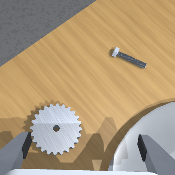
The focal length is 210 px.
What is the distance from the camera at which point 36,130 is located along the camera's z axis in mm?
216

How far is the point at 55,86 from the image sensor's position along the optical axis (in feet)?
0.850

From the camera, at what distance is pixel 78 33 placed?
28.8 cm

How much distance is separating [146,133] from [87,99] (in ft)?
0.261

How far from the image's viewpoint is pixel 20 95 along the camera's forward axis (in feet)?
0.820

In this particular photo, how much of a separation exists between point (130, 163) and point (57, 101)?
10.8cm

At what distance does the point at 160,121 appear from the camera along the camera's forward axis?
0.807 ft

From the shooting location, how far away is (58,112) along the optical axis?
225 mm

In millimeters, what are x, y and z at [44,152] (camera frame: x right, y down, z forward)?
(-48, 72, 232)

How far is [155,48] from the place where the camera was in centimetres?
29.6

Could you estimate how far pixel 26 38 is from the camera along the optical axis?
0.277m

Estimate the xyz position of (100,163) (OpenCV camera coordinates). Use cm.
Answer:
(1.5, 8.5, 23.6)

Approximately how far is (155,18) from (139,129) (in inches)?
6.86

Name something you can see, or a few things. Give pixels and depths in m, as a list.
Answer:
- gear [54, 121]: 0.221 m
- bolt [128, 58]: 0.275 m

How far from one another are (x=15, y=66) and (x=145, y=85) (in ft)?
0.553
